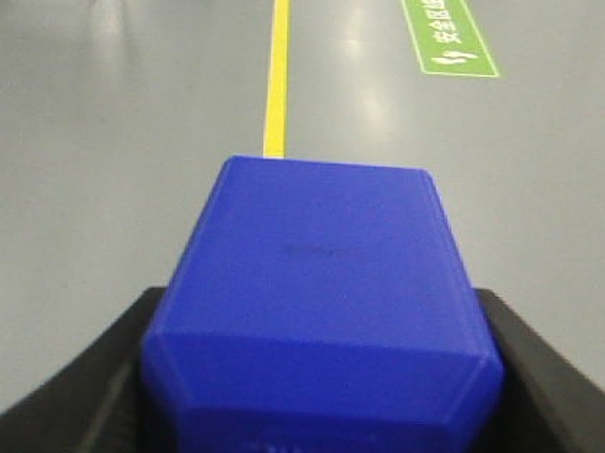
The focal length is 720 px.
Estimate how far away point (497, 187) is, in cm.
189.1
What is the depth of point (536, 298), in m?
1.552
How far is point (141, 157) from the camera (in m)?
1.885
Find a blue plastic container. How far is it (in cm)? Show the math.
Location: (320, 352)
Opposite edges: (143, 344), (492, 342)
Apparent size = √((492 − 143)² + (344 − 342)²) = 349 px
Real size ≈ 4.5 cm
Distance = focal length × real size ÷ apparent size = 720 × 4.5 ÷ 349 = 9.3 cm
